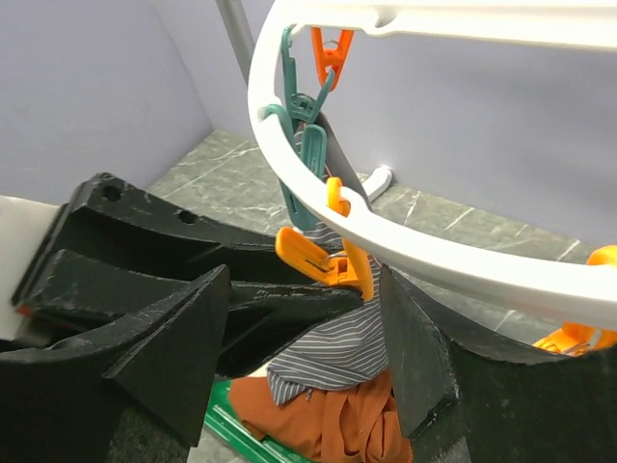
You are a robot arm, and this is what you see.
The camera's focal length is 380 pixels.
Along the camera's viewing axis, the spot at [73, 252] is 13.8 centimeters out.
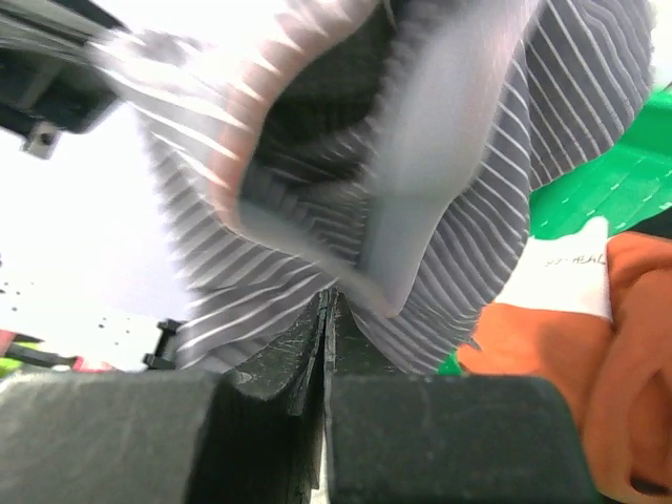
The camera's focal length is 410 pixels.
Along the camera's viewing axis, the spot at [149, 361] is 50.5 centimeters out.
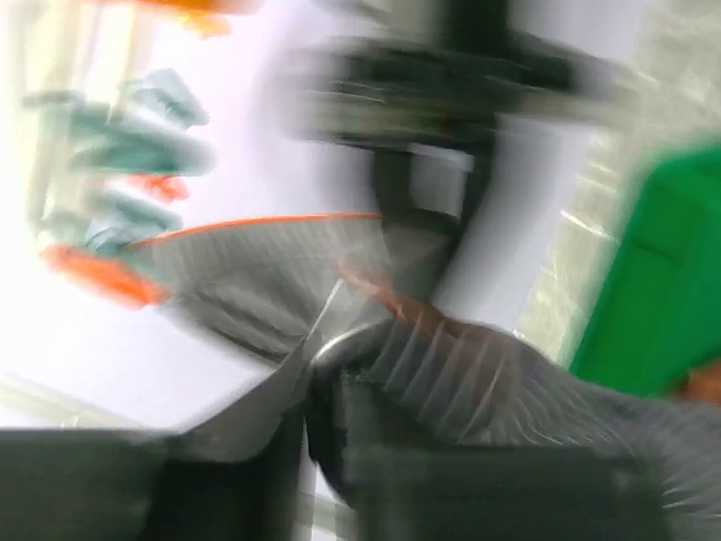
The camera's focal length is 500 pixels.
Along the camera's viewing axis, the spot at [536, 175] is 59.7 centimeters out.
